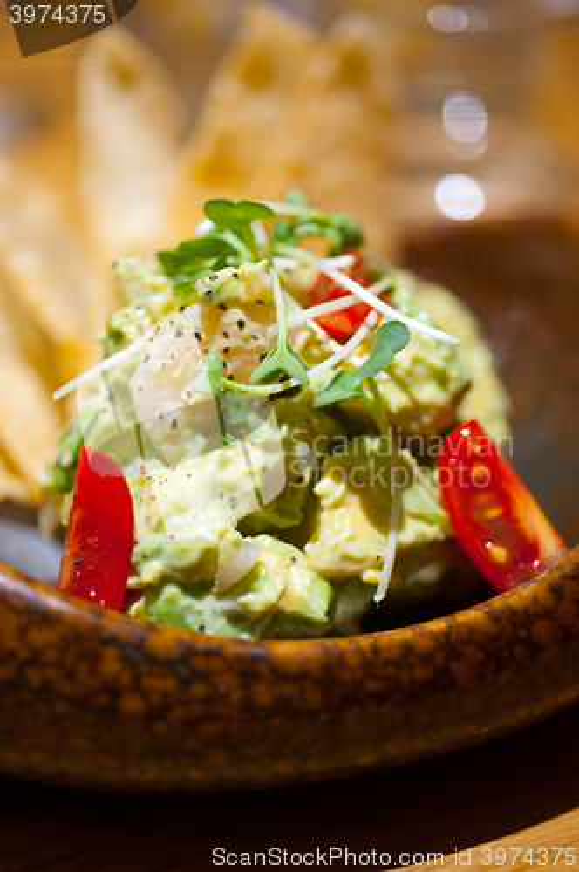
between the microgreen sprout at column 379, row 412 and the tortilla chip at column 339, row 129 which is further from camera Looks like the tortilla chip.
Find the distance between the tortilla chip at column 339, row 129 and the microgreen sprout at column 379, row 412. About 12.8 cm, straight-line.
